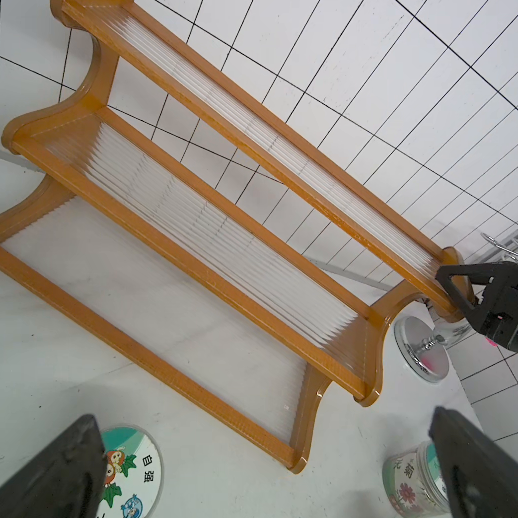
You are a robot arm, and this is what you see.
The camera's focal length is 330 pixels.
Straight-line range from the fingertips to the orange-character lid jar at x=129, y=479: 265 millimetres.
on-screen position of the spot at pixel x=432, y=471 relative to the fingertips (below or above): Below.
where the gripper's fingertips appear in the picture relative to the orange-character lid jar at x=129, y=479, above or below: Above.
